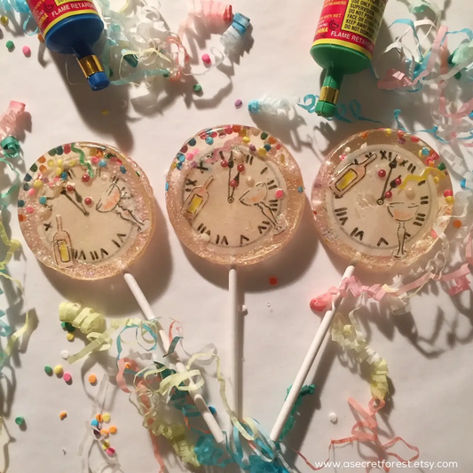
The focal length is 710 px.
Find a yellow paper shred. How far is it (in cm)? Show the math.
Location: (362, 350)
Endpoints: (337, 313), (387, 393)
Size in the image = sqrt((387 - 337)**2 + (393 - 313)**2) = 94 px
Real size ~ 3.5 cm
Depth = focal length * real size / size in the image = 710 * 3.5 / 94 = 26.4 cm
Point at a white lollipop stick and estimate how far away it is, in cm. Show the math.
Location: (308, 364)
Endpoints: (272, 440), (352, 264)
Size in the image = sqrt((352 - 272)**2 + (440 - 264)**2) = 193 px
Real size ~ 7.1 cm
Depth = focal length * real size / size in the image = 710 * 7.1 / 193 = 26.1 cm
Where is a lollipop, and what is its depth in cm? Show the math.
Location: (374, 214)
Endpoints: (273, 437), (412, 137)
Size in the image = sqrt((412 - 273)**2 + (437 - 137)**2) = 331 px
Real size ~ 12.3 cm
Depth = focal length * real size / size in the image = 710 * 12.3 / 331 = 26.4 cm
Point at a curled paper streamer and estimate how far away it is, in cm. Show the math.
Location: (368, 435)
Endpoints: (297, 452), (418, 448)
Size in the image = sqrt((418 - 297)**2 + (452 - 448)**2) = 121 px
Real size ~ 4.5 cm
Depth = focal length * real size / size in the image = 710 * 4.5 / 121 = 26.4 cm
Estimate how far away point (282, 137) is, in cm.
27.6
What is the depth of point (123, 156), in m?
0.268
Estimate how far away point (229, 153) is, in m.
0.266
